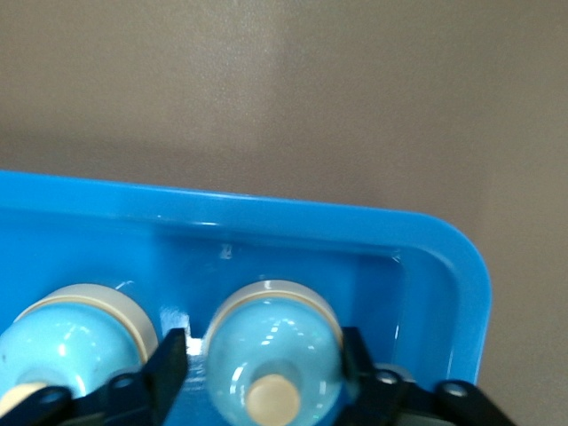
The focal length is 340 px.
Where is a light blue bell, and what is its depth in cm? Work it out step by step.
Position in the image: (271, 337)
Opposite edges: (202, 352), (342, 352)
Size in pixels = 342 - 202 = 140 px
True size ≈ 5.4 cm
Distance = focal length · true size / size in pixels = 340 · 5.4 / 140 = 13.1 cm
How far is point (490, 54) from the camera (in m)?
0.155
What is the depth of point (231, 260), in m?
0.161
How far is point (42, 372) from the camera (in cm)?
12.8
